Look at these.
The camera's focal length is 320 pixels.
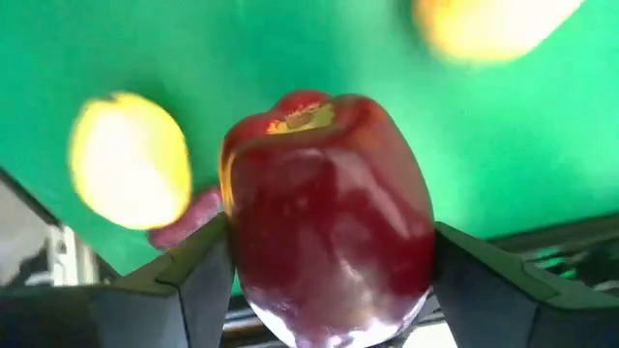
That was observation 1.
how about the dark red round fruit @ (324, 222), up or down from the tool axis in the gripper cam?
up
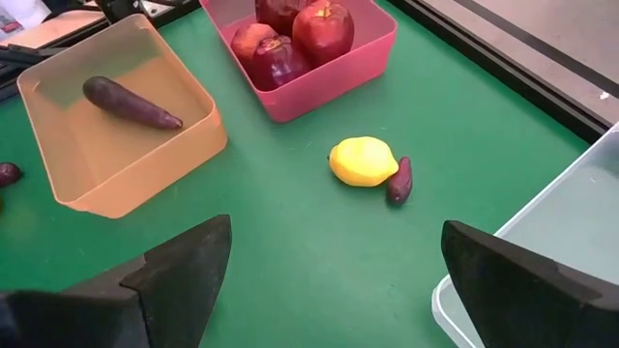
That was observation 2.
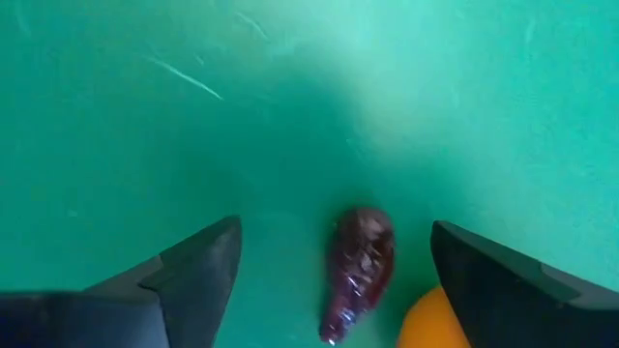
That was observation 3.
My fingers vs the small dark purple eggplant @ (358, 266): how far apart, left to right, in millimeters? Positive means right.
5
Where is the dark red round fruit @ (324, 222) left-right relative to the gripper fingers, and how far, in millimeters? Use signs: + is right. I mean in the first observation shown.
-7
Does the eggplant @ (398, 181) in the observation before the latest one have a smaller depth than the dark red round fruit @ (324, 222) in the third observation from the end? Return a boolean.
False
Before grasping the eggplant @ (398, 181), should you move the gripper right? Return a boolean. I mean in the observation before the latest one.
True
